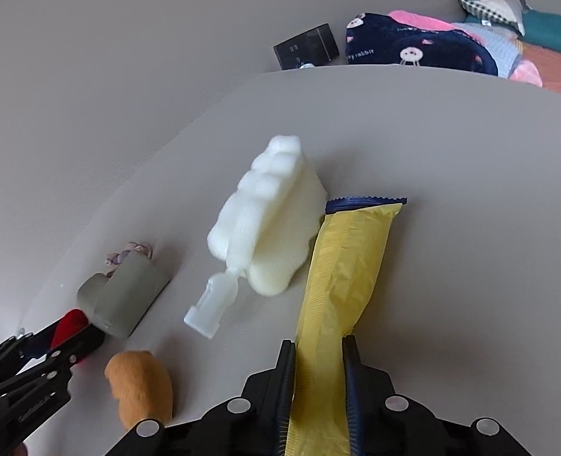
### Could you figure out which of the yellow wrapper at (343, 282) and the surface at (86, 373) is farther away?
The surface at (86, 373)

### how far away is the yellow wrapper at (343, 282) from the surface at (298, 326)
2.6 centimeters

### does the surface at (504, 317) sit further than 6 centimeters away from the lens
Yes

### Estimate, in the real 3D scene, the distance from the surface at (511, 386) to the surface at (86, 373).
26.8 centimeters

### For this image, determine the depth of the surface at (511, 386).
7.9 centimeters

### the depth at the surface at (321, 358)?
10.3 centimeters

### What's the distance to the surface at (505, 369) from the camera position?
8.5 centimeters

